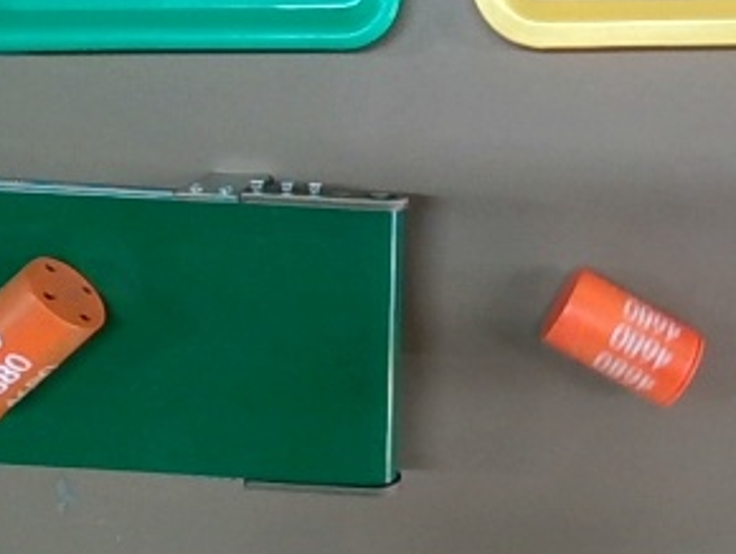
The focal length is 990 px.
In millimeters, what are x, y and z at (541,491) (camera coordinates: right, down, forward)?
(105, 130, 588)

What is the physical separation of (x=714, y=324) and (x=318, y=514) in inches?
10.47

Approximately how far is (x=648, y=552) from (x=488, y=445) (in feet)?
0.39

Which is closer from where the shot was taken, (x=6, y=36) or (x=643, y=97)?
(x=643, y=97)

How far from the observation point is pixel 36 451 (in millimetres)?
558

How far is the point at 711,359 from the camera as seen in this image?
0.55 metres

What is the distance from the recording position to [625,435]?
570 millimetres

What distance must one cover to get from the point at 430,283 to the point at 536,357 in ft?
0.25

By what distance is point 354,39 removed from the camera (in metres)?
0.52

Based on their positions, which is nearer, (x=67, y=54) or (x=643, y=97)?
(x=643, y=97)

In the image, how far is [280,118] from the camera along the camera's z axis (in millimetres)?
560

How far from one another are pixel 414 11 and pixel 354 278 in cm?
15.0

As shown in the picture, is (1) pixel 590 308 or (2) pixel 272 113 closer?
(1) pixel 590 308

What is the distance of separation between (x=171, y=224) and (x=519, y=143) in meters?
0.19

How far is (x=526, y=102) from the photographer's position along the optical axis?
0.53m

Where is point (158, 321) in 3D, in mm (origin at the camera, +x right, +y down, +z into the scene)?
(-104, 22, 527)

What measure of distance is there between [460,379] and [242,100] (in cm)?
20.1

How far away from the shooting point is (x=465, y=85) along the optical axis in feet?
1.76

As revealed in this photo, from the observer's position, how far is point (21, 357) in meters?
0.52

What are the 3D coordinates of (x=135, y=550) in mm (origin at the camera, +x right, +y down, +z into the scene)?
(-140, 168, 645)

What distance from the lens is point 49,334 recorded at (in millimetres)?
509
